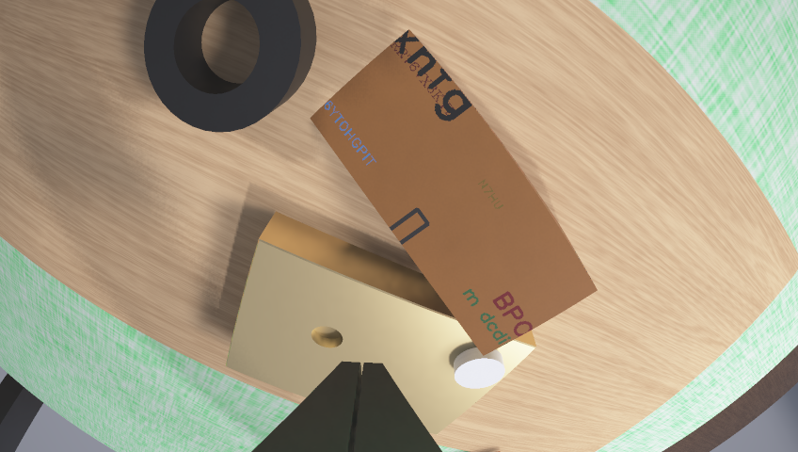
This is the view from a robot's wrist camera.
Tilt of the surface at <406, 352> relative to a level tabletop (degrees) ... 0°
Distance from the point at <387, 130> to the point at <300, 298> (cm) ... 7.5 cm
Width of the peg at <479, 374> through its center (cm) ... 2.3 cm
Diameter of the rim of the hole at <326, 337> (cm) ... 1.4 cm
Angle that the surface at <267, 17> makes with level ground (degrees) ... 0°
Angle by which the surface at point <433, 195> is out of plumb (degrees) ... 67°
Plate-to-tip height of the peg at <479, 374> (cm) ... 0.7 cm
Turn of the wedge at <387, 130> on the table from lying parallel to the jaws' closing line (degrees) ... 48°
